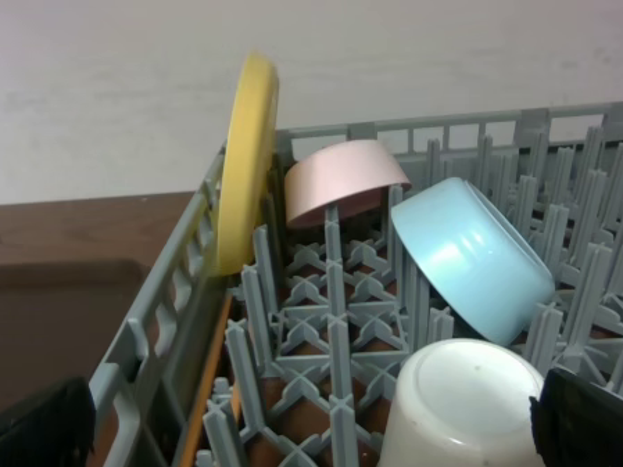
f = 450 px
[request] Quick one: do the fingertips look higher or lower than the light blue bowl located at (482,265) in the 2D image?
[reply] In the 2D image, the fingertips appear lower than the light blue bowl located at (482,265).
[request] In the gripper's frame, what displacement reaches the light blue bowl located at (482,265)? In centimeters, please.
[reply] Shift 10.0 centimeters to the right, 4.6 centimeters down and 16.0 centimeters forward.
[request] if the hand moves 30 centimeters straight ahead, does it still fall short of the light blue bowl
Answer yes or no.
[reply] No
